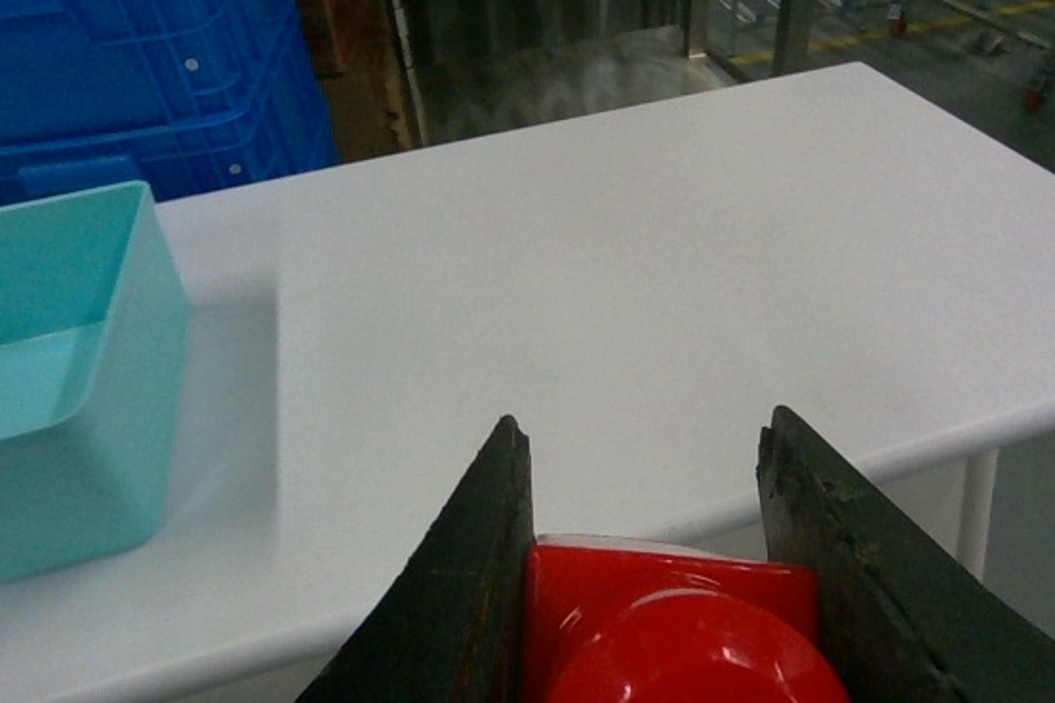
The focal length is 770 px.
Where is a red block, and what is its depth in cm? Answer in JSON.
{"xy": [671, 662], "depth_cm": 6.5}
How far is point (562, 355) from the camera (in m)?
0.514
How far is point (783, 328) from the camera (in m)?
0.516
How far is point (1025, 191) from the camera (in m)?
0.618
